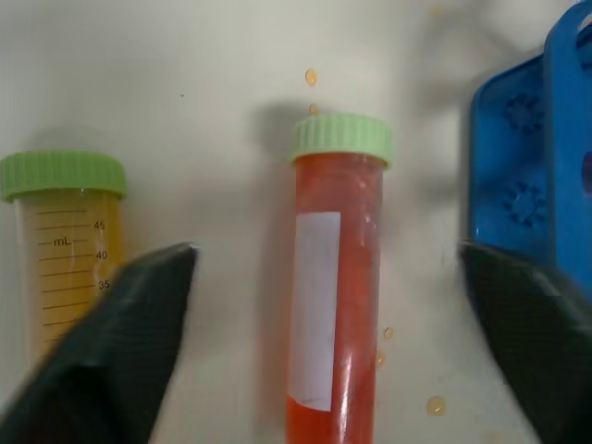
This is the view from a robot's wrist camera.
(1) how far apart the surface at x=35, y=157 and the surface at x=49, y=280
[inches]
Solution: 1.5in
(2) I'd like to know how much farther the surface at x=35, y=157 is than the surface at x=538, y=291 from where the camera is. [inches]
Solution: 1.7in
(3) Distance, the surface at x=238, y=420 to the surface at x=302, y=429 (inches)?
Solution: 1.0in
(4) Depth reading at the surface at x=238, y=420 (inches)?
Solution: 4.9in
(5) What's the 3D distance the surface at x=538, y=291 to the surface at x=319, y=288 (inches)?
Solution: 2.3in
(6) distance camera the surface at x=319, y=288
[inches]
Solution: 4.4in
